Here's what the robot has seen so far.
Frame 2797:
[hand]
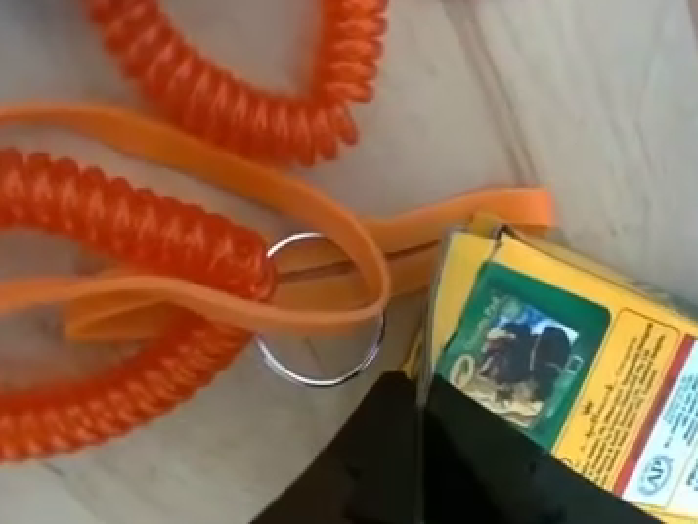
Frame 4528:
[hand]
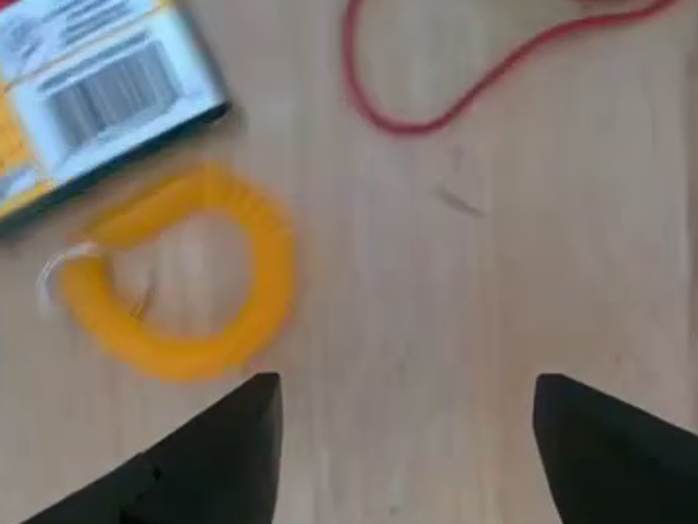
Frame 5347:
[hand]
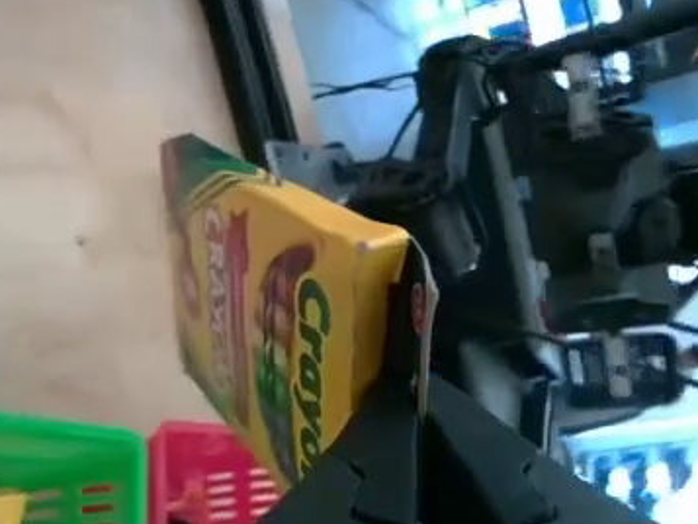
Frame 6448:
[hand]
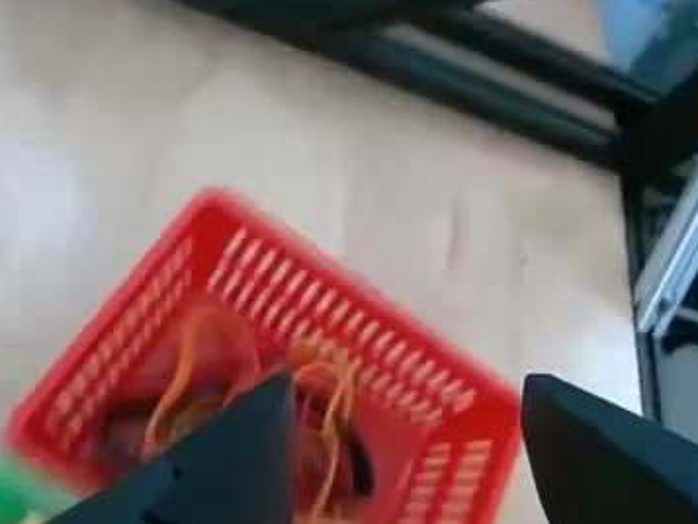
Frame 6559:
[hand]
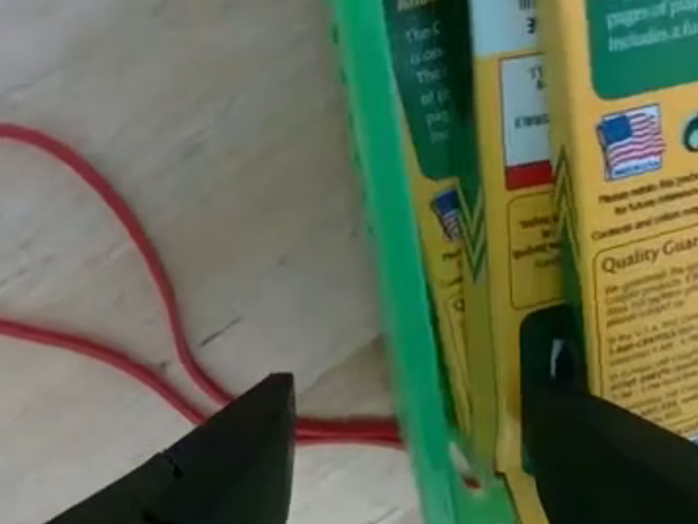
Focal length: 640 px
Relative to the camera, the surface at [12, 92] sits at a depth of ten centimetres.
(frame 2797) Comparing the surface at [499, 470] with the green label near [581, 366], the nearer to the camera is the surface at [499, 470].
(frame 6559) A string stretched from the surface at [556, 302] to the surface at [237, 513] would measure five centimetres.
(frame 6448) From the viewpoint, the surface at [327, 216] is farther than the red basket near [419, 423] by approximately five centimetres.
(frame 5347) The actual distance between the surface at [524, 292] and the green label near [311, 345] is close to seventy centimetres.
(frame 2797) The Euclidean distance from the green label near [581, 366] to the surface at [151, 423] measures seven centimetres.
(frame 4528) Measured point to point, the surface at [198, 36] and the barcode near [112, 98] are three centimetres apart.
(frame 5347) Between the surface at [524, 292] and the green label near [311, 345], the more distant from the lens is the surface at [524, 292].
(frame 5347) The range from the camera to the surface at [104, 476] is twenty-three centimetres.
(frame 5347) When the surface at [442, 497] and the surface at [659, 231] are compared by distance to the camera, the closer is the surface at [442, 497].
